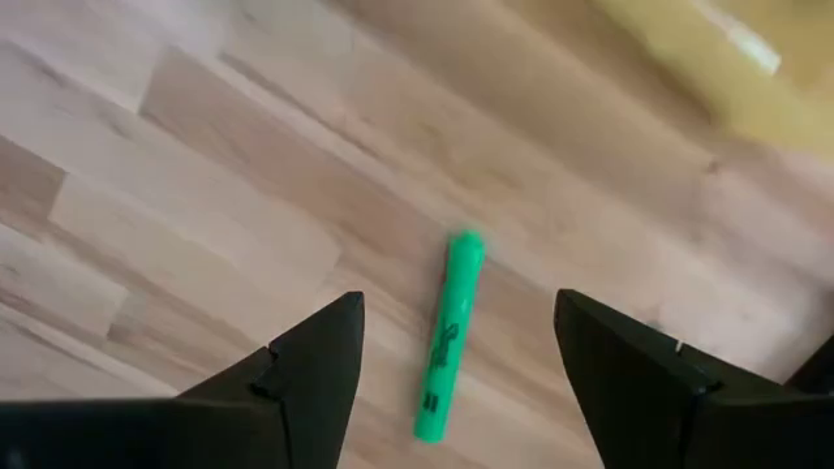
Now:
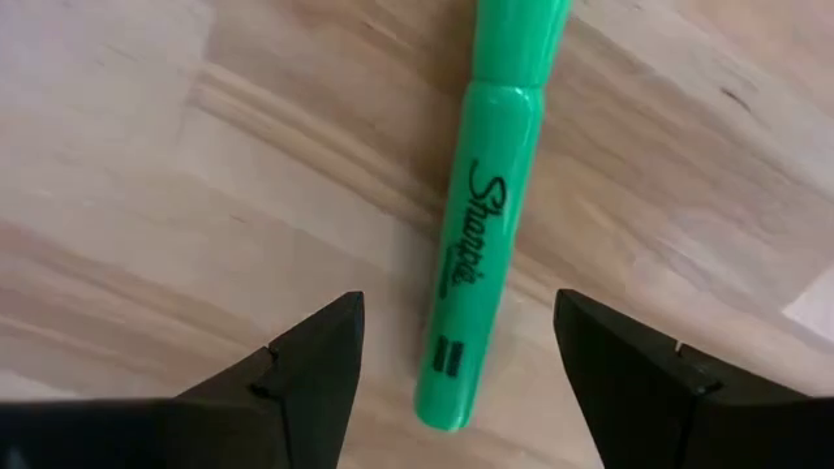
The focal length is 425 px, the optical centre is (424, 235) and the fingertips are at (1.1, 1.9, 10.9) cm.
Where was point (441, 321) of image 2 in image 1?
[428, 383]
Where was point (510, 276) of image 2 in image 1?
[462, 365]
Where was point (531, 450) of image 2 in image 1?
[477, 462]
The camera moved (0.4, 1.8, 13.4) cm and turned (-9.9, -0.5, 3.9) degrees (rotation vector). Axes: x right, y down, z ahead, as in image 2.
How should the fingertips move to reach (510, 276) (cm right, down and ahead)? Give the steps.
Match in image 1: (462, 365)
Lens distortion: small
With the camera's turn undone = (462, 365) rotated by (9.9, 0.5, -3.9) degrees = (470, 285)
Parallax in x = 470 - 510 = -40 px
Pixels from centre = 470 - 424 = 46 px
Depth = (focal length * move right - pixels from centre * move ahead) / parallax = (425 * 0.4 - 46 * 13.4) / (-40) = (170 - 616.4) / (-40) = -446.4 / (-40) = 11.2 cm
Right of the camera = (x - centre x) * depth / focal length = (510 - 424) * 11.2 / 425 = 2.3 cm
Down from the camera = (y - centre y) * depth / focal length = (276 - 235) * 11.2 / 425 = 1.1 cm
From the fingertips = (right, down, depth) - fingertips = (2.3, 1.1, 11.2) - (1.1, 1.9, 10.9) = (1.2, -0.8, 0.3) cm
Would closing now pinch that exact spot? maybe
